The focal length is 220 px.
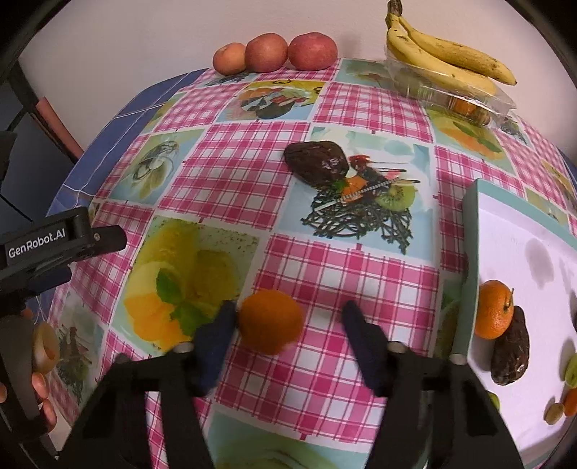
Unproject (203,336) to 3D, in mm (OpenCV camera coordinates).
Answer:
(-34, 35, 80)

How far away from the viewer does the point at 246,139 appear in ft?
0.666

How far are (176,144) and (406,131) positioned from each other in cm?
25.9

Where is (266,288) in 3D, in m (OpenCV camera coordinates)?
(-0.013, 0.026, 0.140)

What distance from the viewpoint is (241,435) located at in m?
0.101

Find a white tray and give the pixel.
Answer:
(468, 252)

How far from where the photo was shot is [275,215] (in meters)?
0.162

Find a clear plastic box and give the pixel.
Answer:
(465, 97)

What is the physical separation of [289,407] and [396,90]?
0.356 meters

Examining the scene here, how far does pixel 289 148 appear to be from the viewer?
16.3 centimetres

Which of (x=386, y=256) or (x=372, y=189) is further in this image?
(x=372, y=189)

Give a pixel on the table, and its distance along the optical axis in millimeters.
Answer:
(360, 108), 196 millimeters

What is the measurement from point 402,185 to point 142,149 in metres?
0.326

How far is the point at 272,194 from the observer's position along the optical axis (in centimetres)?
17.0

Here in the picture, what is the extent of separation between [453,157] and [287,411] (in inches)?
9.66

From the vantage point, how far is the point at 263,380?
117 millimetres

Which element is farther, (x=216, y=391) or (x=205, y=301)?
(x=205, y=301)

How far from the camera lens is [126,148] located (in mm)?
263

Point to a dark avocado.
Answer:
[317, 162]

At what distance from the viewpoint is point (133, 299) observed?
0.497 ft

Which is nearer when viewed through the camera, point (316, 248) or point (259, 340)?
point (259, 340)

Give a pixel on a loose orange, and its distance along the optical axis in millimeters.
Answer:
[270, 321], 103 millimeters
